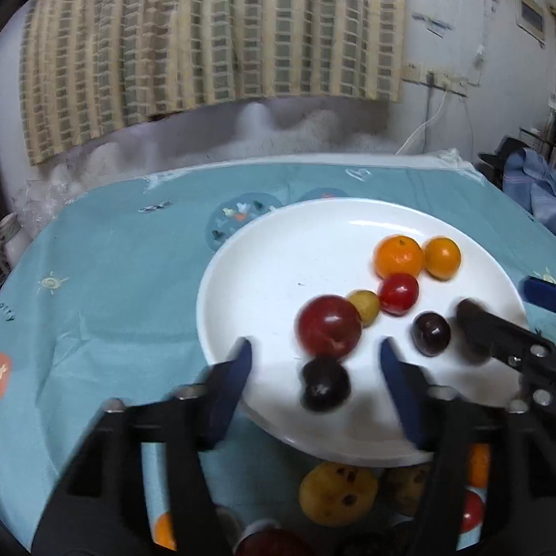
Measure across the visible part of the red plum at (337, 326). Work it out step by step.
Physical size ≈ 4.0 cm
Opposite edges: (295, 325), (362, 327)
Size in pixels = √((362 - 295)² + (327 - 325)²) = 67 px
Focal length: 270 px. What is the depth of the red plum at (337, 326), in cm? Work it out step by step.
Distance = focal length × physical size / size in pixels = 270 × 4.0 / 67 = 16.1 cm
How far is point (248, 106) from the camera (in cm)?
75.6
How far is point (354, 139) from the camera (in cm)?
91.2
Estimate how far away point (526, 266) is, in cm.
24.5
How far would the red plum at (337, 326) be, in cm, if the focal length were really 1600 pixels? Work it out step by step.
Distance = focal length × physical size / size in pixels = 1600 × 4.0 / 67 = 95.5 cm
